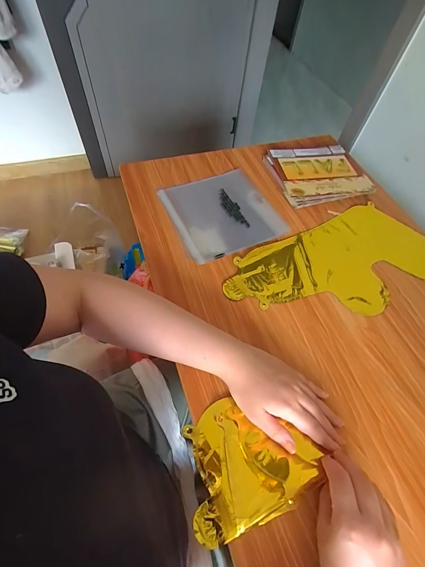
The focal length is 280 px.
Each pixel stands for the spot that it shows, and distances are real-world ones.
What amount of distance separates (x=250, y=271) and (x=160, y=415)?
342mm

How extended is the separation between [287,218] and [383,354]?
291mm

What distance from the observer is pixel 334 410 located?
367 millimetres

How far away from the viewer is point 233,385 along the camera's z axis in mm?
342

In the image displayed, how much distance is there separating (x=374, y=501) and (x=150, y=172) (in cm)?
63.5

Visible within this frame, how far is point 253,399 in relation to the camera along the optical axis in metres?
0.332

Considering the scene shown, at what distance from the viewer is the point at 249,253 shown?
48.6 centimetres

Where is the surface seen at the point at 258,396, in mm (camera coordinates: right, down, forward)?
(55, 136, 332)

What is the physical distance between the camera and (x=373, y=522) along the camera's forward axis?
0.248 meters

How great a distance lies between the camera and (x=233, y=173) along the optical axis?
0.598 metres

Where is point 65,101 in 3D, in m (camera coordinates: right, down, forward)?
(-0.810, -1.004, 1.520)

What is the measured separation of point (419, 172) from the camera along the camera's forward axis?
35.15 inches

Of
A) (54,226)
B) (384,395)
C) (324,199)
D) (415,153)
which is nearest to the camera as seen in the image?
(384,395)

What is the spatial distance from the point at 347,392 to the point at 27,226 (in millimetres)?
1937

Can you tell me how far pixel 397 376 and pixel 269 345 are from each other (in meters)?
0.188

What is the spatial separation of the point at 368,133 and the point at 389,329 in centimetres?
66.6

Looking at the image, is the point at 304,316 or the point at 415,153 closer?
the point at 304,316

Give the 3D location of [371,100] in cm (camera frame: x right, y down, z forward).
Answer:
(42.9, -49.3, 74.3)

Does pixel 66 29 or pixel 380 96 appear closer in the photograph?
pixel 380 96

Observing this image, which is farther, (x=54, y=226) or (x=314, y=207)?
(x=54, y=226)

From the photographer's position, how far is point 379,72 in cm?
69.7

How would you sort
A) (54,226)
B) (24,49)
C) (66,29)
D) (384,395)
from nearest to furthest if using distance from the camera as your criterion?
(384,395) < (66,29) < (24,49) < (54,226)

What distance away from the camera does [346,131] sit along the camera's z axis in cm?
83.4
